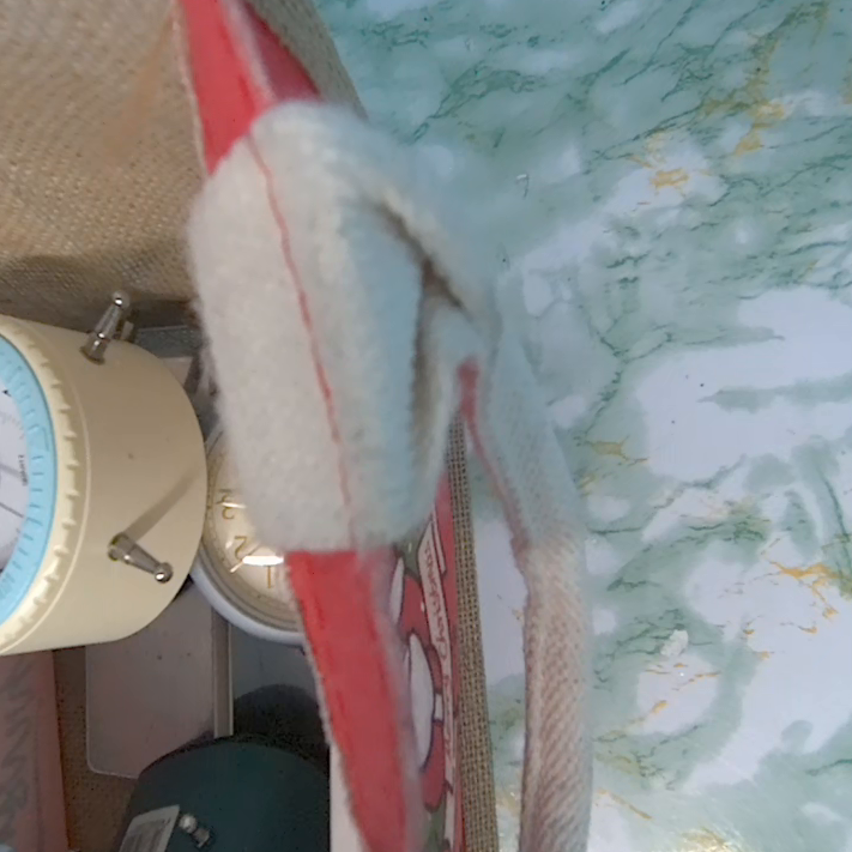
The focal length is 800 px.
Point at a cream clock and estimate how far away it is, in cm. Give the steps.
Pixel: (30, 476)
Endpoints: (3, 316), (48, 647)
Size in the image = √((48 - 3)² + (647 - 316)²) = 334 px
Real size ≈ 7.5 cm
Depth = focal length · real size / size in the image = 800 · 7.5 / 334 = 18.0 cm
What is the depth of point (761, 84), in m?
0.291
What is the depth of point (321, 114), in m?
0.070
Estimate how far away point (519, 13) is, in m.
0.308
